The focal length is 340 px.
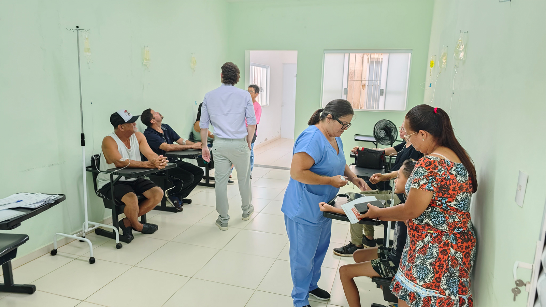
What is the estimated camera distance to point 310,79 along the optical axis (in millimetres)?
6355

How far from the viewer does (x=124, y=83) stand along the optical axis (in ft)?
12.7

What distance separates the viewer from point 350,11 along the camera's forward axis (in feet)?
19.4

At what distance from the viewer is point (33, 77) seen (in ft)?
9.25

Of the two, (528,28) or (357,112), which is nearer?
(528,28)

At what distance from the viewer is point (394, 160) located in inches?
177

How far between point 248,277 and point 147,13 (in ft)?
11.1

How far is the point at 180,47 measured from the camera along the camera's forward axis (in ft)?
16.3

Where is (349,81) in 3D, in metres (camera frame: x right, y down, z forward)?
(1.42, -1.35, 6.34)

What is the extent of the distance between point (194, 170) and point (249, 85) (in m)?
1.96

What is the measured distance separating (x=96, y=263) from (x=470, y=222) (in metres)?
2.79

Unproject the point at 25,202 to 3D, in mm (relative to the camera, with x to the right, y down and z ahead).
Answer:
(-1665, 331, 2289)

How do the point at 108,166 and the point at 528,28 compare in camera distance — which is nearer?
the point at 528,28

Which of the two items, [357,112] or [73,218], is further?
[357,112]

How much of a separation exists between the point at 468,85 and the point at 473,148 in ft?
2.01

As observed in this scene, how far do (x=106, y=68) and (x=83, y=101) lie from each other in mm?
505

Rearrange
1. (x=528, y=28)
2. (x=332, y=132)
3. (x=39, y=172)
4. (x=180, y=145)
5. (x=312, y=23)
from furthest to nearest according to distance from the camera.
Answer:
(x=312, y=23)
(x=180, y=145)
(x=39, y=172)
(x=332, y=132)
(x=528, y=28)

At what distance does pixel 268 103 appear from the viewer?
380 inches

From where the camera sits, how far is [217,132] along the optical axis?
3.61 meters

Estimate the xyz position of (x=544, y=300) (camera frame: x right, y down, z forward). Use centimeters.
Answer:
(79, 43, 99)

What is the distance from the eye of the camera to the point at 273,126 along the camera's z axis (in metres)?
9.95

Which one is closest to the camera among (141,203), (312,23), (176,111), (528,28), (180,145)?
(528,28)

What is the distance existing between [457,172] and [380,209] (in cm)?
42
